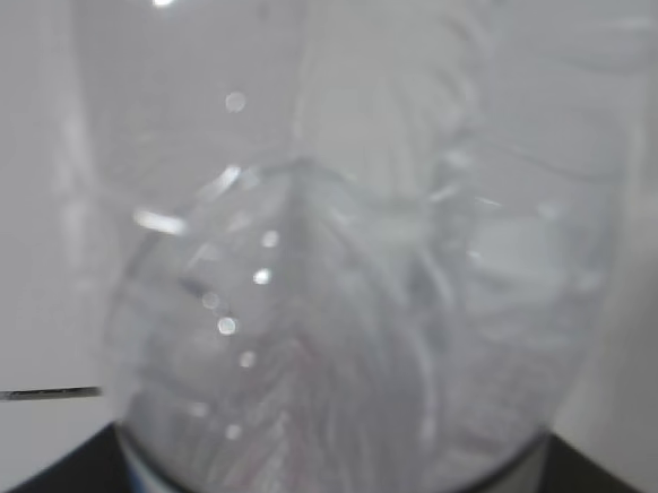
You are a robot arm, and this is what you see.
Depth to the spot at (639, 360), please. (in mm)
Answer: Around 190 mm.
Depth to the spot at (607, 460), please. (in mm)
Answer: The depth is 204 mm.
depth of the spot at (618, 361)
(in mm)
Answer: Roughly 200 mm from the viewpoint.
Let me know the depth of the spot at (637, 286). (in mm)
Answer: Depth: 192 mm.
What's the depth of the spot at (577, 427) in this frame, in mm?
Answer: Its depth is about 221 mm.
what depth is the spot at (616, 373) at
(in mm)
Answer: I'd estimate 200 mm.
